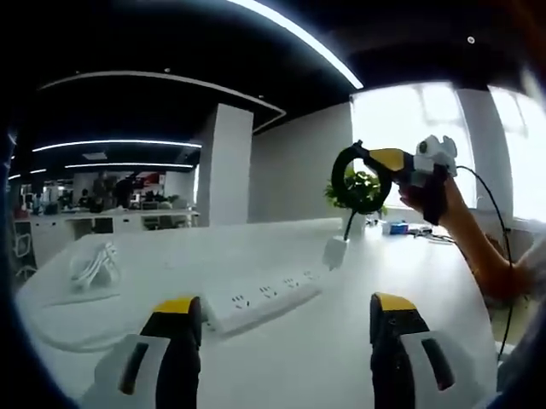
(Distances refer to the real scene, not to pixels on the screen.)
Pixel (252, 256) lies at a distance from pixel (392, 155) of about 41.8 cm.
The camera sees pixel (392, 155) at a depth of 19.6 cm.
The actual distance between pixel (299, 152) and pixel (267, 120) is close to 114.5 cm.
